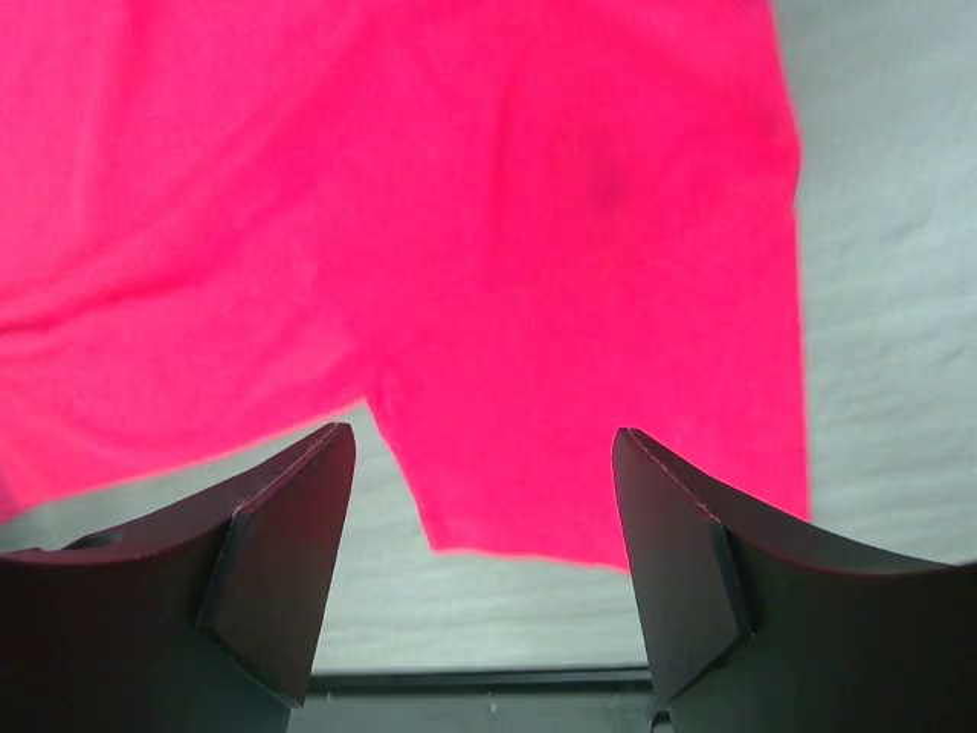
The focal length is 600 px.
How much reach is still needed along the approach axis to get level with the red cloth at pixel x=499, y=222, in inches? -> 5.1
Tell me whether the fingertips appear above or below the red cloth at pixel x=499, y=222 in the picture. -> below
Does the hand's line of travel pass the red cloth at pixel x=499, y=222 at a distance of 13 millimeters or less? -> no
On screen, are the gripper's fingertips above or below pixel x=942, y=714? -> above
